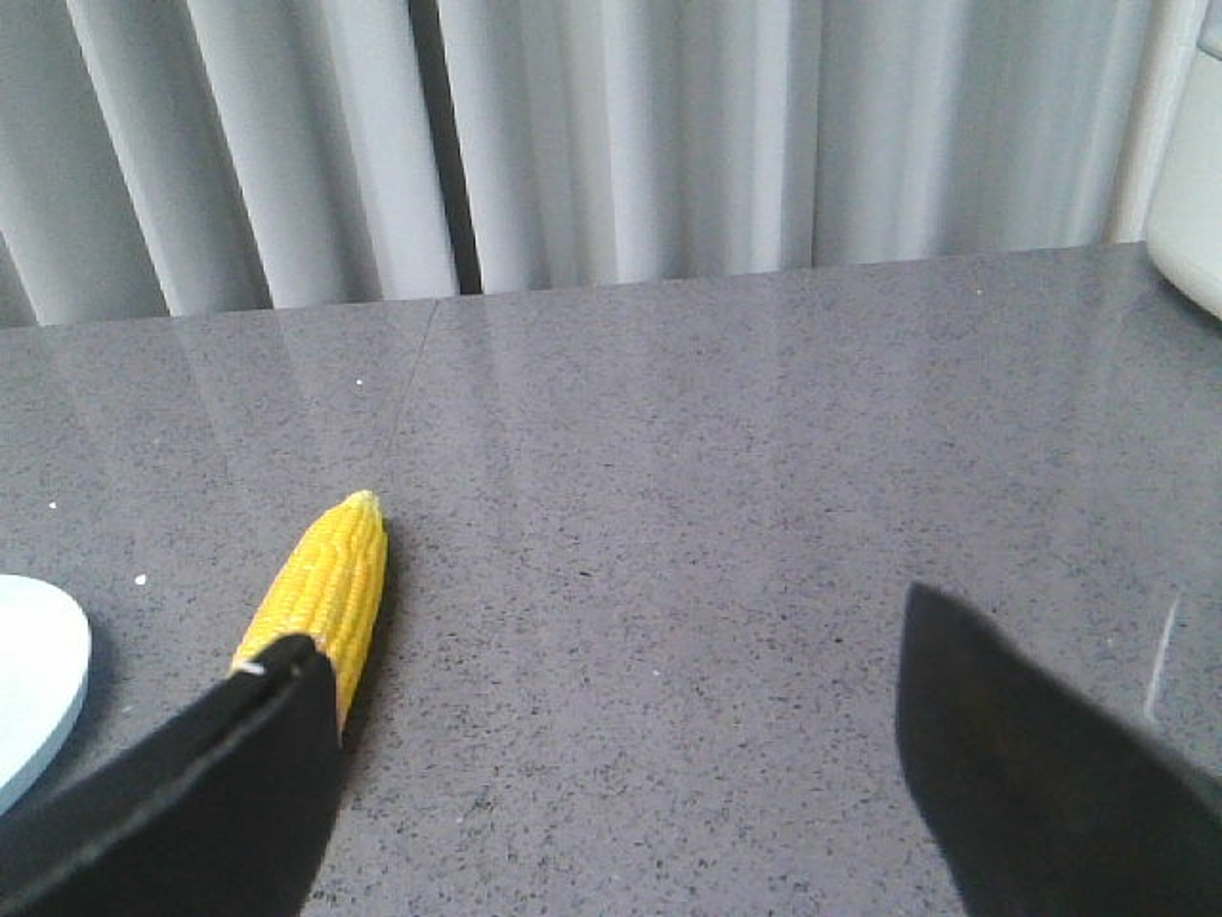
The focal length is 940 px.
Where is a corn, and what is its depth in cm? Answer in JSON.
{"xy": [325, 597], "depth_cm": 40.1}
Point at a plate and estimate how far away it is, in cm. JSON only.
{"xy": [44, 644], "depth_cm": 43.5}
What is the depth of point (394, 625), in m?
0.449
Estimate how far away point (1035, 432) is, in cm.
54.6
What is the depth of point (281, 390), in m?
0.656
